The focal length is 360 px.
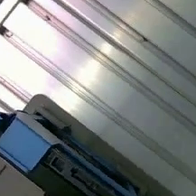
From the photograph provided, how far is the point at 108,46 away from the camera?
375 millimetres

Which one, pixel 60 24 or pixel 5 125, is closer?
pixel 5 125

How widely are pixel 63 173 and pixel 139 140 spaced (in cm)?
16.8

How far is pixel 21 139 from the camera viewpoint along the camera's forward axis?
20.8 cm

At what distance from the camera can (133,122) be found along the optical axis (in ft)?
1.203

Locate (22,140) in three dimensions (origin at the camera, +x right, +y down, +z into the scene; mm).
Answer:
(-43, 25, 208)

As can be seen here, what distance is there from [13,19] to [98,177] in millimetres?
216

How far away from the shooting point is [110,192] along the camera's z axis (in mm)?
216

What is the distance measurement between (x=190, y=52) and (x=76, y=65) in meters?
0.119

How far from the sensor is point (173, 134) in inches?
14.35

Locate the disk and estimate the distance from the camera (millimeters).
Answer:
[65,172], 210 millimeters

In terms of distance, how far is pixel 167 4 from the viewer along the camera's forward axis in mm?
377

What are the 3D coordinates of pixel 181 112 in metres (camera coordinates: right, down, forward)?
(0.086, 0.015, 0.366)

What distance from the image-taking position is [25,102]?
1.220 feet

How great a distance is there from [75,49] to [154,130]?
117 mm

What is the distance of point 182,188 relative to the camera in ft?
1.177

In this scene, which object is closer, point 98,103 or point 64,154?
point 64,154

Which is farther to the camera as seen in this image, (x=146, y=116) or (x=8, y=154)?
(x=146, y=116)
